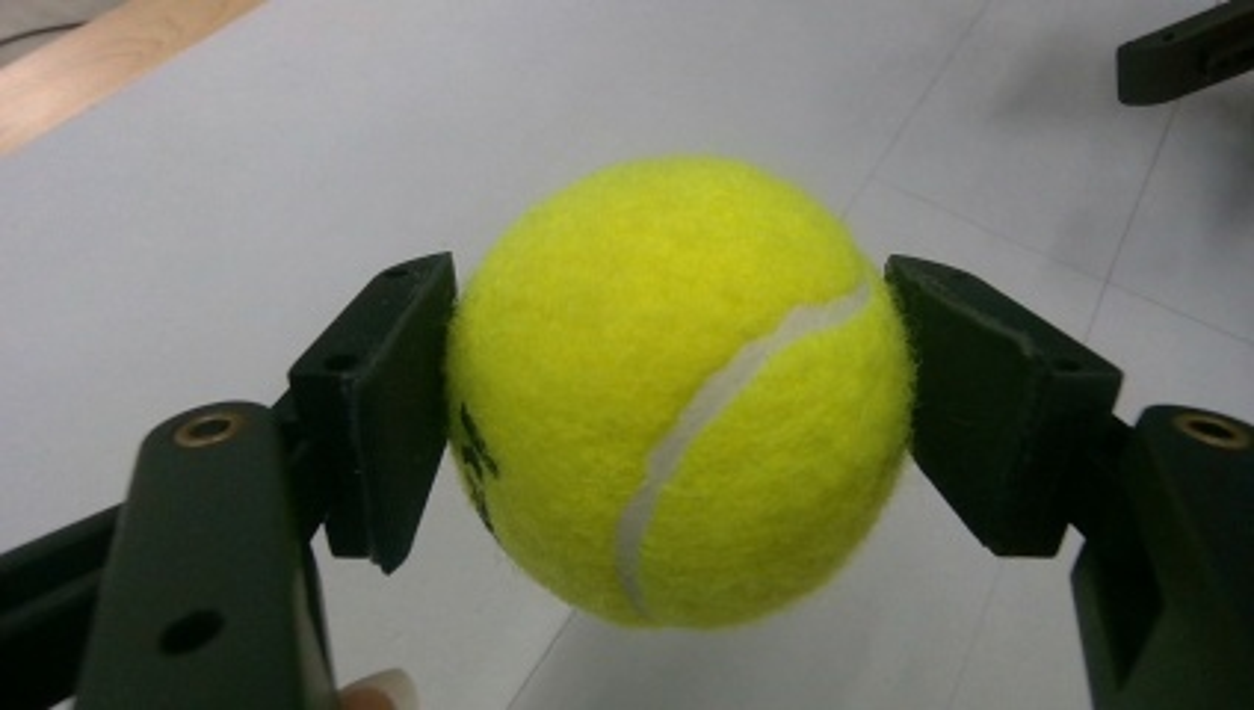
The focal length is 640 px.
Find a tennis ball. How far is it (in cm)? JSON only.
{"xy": [681, 377], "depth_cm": 7.2}
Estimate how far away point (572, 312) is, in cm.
7.6
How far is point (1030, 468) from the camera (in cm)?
7.9
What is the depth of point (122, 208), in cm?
25.0
